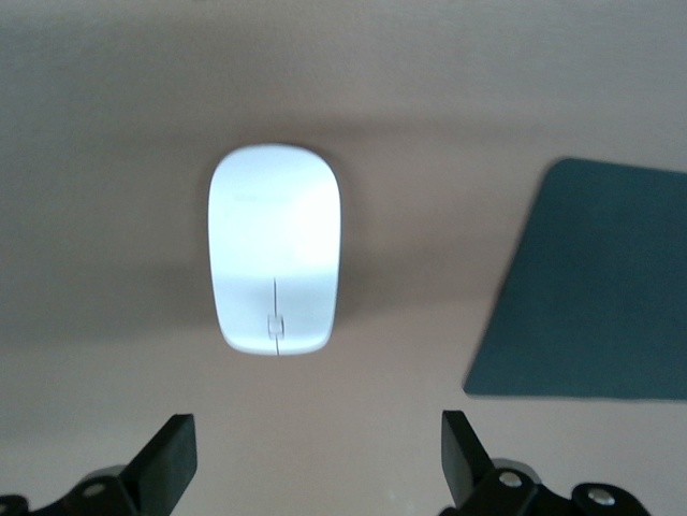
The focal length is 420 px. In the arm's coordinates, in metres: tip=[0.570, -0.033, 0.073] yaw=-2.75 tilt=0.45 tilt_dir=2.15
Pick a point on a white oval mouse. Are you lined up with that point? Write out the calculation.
White oval mouse: at (275, 203)
Going straight down, the gripper lands at: (315, 321)
Error right in the image ~ -0.015 m
Error up in the image ~ 0.064 m
Image right, in the arm's axes = (cos(yaw), sin(yaw)) = (cos(-2.75), sin(-2.75)) = (-0.924, -0.382)
Image up, in the arm's axes = (-sin(yaw), cos(yaw)) = (0.382, -0.924)
Move = error right * image right + error up * image up = -0.015 * (-0.924, -0.382) + 0.064 * (0.382, -0.924) = (0.038, -0.053) m
Target = tip + move = (0.570, -0.033) + (0.038, -0.053) = (0.608, -0.086) m
Distance to move = sqrt(0.038**2 + (-0.053)**2) = 0.065 m
Lined up (within 0.02 m)? 0.065 >= 0.02, so no
